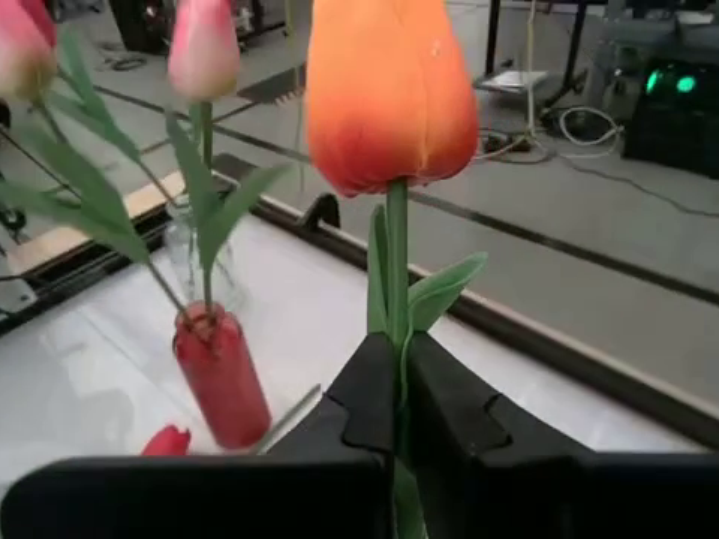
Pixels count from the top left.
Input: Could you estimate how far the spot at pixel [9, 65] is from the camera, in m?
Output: approx. 0.198 m
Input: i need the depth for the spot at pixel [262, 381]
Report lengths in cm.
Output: approx. 46.6 cm
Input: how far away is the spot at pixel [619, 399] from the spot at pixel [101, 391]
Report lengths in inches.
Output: approx. 18.9 in
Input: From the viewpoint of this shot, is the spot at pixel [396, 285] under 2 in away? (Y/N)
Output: N
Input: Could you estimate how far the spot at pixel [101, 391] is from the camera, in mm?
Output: approx. 471 mm
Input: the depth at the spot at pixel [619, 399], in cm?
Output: approx. 41.2 cm
